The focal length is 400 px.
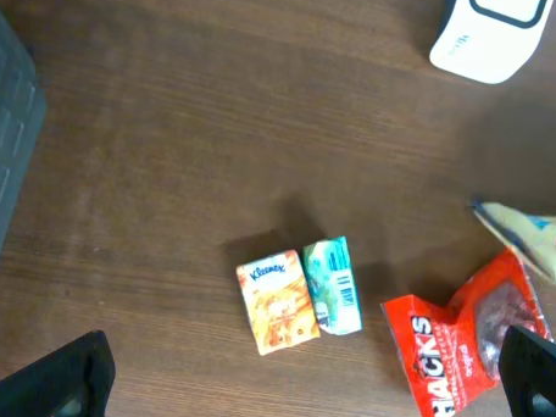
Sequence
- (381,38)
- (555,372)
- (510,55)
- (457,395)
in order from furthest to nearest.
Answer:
(381,38), (510,55), (457,395), (555,372)

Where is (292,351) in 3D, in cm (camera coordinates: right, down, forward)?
(1.3, 12.6, 34.7)

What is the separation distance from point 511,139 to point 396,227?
0.165 metres

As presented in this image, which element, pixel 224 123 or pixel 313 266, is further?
pixel 224 123

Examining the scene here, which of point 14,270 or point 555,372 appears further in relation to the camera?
point 14,270

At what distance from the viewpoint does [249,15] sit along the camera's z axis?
40.7cm

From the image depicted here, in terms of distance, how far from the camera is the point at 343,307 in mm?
312

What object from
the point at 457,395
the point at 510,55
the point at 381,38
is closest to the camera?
the point at 457,395

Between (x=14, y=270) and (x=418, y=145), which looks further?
(x=418, y=145)

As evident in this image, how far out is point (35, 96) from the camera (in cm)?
34.8

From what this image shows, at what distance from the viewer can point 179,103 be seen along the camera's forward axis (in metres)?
0.383

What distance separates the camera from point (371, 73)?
40.5 cm

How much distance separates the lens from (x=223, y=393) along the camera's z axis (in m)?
0.336

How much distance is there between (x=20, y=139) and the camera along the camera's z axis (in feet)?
1.102

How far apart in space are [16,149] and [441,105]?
0.393m

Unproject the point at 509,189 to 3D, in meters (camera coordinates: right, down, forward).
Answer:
(0.241, -0.020, 0.392)

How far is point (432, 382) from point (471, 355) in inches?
1.56

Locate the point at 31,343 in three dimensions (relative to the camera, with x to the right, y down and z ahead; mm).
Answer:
(-199, 109, 334)

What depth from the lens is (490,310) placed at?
32.5 centimetres

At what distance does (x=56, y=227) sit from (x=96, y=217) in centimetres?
3.3

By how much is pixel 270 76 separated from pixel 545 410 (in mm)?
369

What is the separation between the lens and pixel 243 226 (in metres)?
0.365
